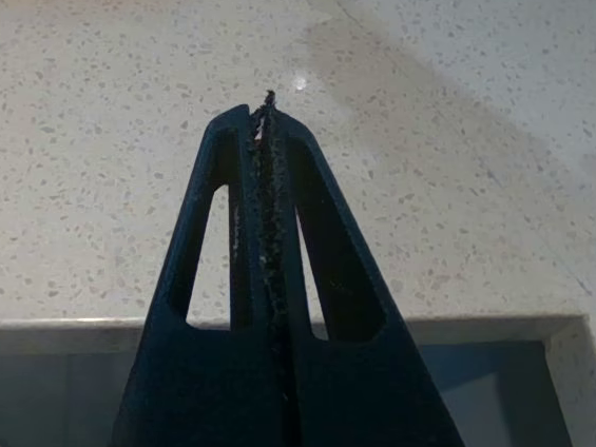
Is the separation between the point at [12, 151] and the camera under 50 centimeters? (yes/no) yes
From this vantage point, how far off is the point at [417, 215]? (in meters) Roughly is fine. Depth: 0.31 meters.
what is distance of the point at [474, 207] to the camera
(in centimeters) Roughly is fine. The depth is 32 centimeters.
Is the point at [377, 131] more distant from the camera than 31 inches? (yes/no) no
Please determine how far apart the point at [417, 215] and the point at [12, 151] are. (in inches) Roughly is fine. The distance is about 7 inches.
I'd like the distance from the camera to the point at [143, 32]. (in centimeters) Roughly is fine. It's about 33 centimeters away.
